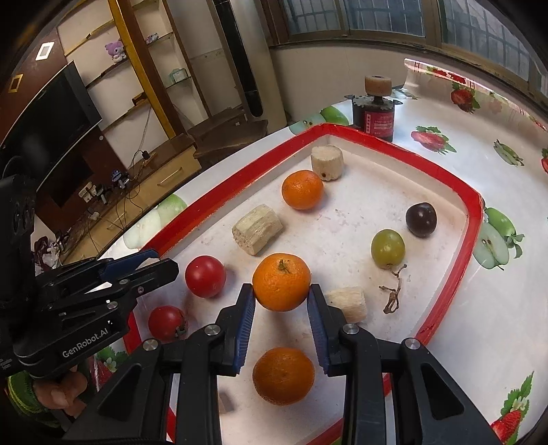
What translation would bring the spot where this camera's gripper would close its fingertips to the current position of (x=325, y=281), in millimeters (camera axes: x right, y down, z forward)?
(32, -4, 18)

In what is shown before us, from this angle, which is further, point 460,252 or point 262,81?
point 262,81

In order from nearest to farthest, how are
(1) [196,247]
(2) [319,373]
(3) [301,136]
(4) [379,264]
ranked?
(2) [319,373] < (4) [379,264] < (1) [196,247] < (3) [301,136]

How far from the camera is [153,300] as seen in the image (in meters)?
0.166

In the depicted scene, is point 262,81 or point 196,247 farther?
point 262,81

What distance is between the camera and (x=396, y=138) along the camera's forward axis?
0.240m

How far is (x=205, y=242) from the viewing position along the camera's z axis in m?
0.195

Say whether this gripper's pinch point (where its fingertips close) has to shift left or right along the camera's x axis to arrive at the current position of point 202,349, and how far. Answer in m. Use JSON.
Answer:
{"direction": "left", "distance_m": 0.029}

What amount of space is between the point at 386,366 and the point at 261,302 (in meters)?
0.076

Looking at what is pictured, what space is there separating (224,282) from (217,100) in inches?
80.44

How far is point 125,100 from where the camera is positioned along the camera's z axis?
112.9 centimetres

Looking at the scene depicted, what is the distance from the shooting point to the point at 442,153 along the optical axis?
206 mm

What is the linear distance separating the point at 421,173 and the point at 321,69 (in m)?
1.620

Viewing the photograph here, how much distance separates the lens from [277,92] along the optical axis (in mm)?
1590

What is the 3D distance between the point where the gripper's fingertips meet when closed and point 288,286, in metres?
0.022

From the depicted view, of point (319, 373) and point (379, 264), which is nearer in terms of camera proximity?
point (319, 373)

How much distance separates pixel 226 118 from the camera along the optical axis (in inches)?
48.47

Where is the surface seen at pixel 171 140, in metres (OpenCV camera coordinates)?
(-0.993, -0.879, 1.611)

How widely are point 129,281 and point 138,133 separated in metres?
1.965

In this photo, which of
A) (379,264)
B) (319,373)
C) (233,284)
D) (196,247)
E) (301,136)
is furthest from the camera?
(301,136)

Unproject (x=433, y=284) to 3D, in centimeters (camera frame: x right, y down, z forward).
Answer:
(11.4, 3.6, 12.4)

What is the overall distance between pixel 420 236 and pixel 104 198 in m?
1.891

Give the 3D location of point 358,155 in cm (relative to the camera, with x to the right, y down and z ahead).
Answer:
(9.2, -9.3, 22.3)

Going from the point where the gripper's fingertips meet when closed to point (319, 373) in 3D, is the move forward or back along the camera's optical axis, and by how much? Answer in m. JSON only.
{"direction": "back", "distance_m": 0.019}

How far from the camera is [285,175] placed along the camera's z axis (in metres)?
0.227

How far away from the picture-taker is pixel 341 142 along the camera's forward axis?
0.232 m

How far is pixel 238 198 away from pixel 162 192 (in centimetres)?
156.4
